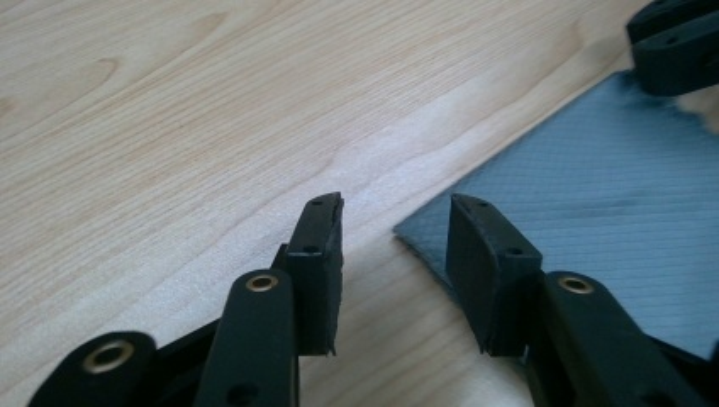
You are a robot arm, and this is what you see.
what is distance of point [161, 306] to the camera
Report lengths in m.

0.114 m.

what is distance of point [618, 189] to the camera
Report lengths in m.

0.129 m.

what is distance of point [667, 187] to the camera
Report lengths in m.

0.130 m.

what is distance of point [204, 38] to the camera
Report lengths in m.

0.163 m.

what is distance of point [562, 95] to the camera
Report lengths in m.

0.152 m.

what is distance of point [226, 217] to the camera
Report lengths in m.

0.127 m.

